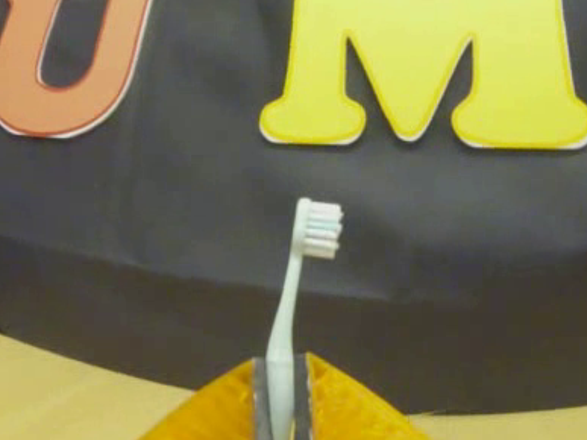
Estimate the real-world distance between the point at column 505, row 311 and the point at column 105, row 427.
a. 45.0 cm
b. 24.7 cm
a. 45.0 cm
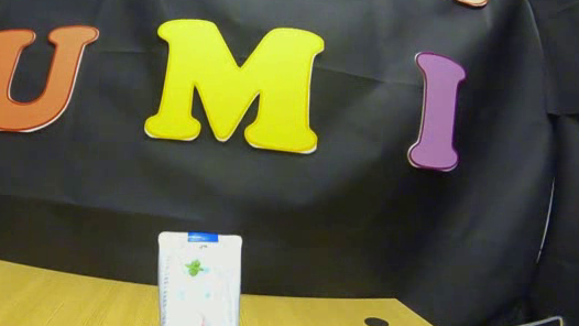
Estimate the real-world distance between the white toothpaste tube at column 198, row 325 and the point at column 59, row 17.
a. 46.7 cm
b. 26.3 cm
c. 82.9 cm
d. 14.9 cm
c. 82.9 cm
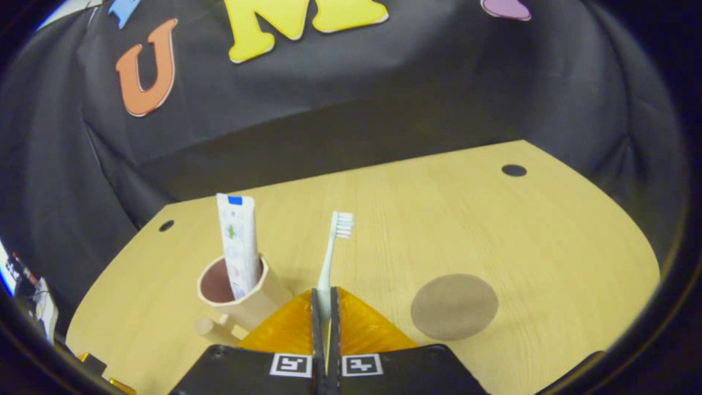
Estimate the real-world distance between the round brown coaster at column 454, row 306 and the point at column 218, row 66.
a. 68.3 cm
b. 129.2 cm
a. 68.3 cm
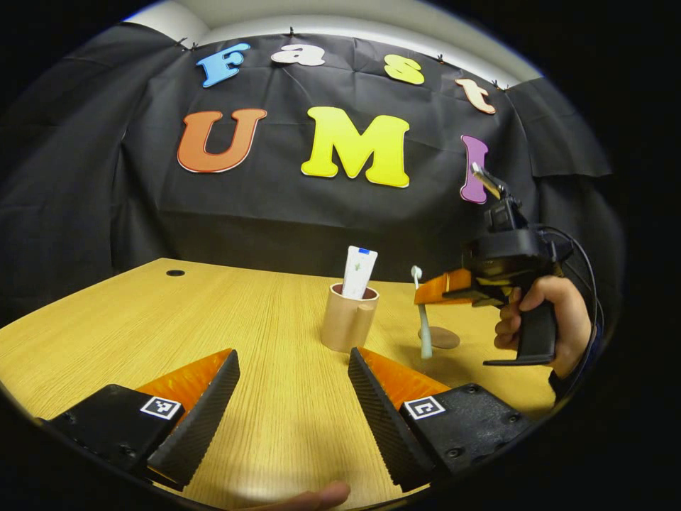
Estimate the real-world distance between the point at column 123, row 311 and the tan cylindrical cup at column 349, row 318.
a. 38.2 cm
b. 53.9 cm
a. 38.2 cm
